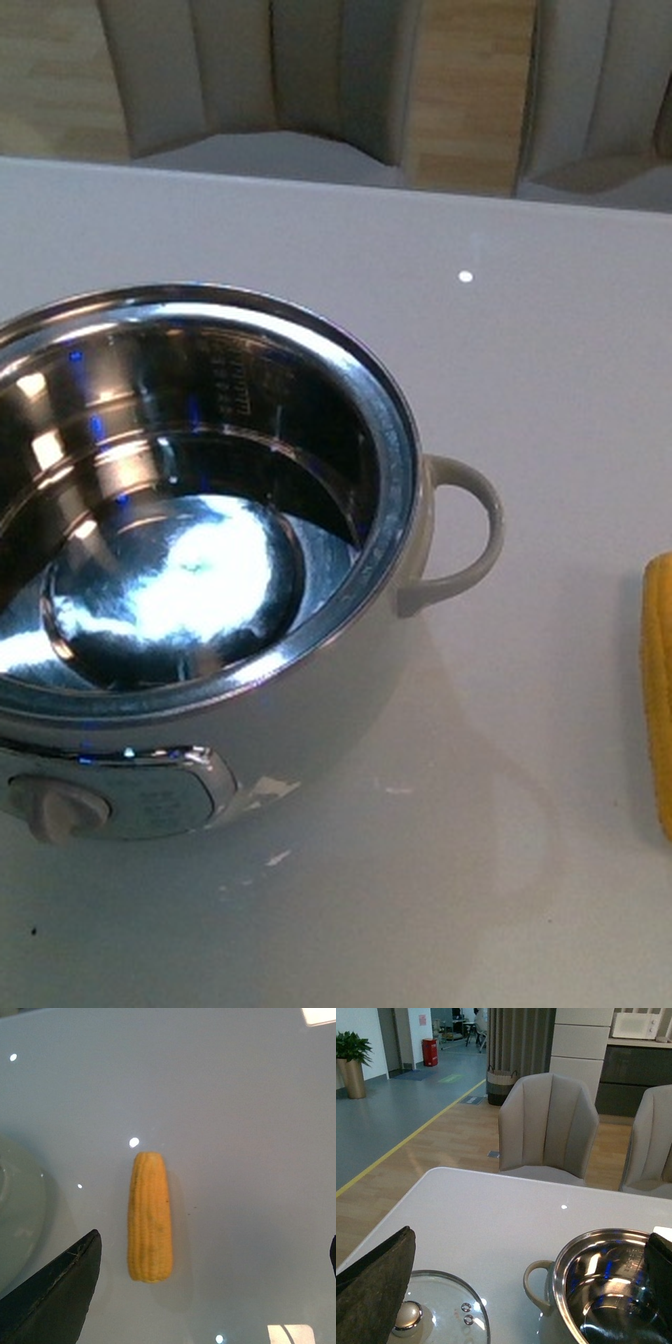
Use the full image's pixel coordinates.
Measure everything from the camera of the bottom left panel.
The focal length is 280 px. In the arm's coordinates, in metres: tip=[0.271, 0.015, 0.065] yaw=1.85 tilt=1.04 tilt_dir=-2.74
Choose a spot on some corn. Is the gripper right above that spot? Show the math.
Corn: pixel (150, 1216)
Spot straight below the gripper: (240, 1302)
Error right in the image ≈ -0.090 m
Error up in the image ≈ 0.081 m
Image right, in the arm's axes = (cos(yaw), sin(yaw)) = (cos(1.85), sin(1.85)) = (-0.276, 0.961)
Image up, in the arm's axes = (-sin(yaw), cos(yaw)) = (-0.961, -0.276)
Move = error right × image right + error up × image up = -0.090 × (-0.276, 0.961) + 0.081 × (-0.961, -0.276) = (-0.053, -0.109) m
New position = tip + move = (0.271, 0.015) + (-0.053, -0.109) = (0.218, -0.094) m
Length of the move = √((-0.053)² + (-0.109)²) = 0.121 m
Lined up (within 0.02 m)? 0.121 ≥ 0.02, so no
